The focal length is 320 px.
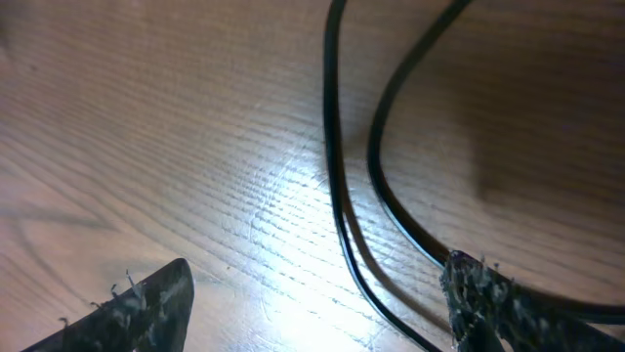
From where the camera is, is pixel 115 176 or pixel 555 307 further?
pixel 115 176

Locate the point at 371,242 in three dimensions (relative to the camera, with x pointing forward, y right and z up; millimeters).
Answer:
(136, 27, -29)

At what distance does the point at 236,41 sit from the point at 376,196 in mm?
89

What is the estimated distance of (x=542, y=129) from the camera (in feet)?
0.351

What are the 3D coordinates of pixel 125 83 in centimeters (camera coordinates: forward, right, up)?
(16.3, -9.5, 4.7)

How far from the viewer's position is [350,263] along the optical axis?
141mm

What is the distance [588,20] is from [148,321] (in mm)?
153

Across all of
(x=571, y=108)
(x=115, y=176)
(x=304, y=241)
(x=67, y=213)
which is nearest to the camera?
(x=571, y=108)

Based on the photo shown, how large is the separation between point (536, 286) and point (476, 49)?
91mm

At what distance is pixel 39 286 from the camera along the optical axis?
0.760ft

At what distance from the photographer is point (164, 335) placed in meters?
0.086

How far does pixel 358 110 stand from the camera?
126 millimetres

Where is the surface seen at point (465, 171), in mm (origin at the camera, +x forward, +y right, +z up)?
(118, 58, 1)

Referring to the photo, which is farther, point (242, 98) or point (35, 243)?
point (35, 243)

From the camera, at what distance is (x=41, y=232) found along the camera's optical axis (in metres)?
0.216

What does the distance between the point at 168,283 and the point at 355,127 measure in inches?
3.39

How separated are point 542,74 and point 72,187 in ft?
0.803

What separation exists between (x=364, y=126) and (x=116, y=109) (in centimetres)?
13.3

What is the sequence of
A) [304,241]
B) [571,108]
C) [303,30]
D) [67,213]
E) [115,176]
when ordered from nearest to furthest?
1. [571,108]
2. [303,30]
3. [304,241]
4. [115,176]
5. [67,213]

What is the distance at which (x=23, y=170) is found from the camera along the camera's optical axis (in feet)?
0.680

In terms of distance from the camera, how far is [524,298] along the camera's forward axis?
70 mm

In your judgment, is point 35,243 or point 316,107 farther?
point 35,243

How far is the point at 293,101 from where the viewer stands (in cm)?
13.5
